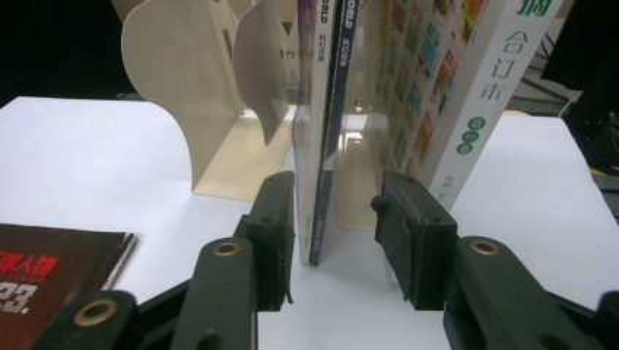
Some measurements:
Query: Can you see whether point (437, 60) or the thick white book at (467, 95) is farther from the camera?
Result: point (437, 60)
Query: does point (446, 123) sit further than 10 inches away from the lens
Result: no
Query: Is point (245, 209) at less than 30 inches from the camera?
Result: yes
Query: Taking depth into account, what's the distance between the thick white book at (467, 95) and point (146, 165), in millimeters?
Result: 363 millimeters
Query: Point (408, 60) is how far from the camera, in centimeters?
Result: 21 centimeters
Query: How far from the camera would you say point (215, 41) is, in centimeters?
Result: 35 centimeters
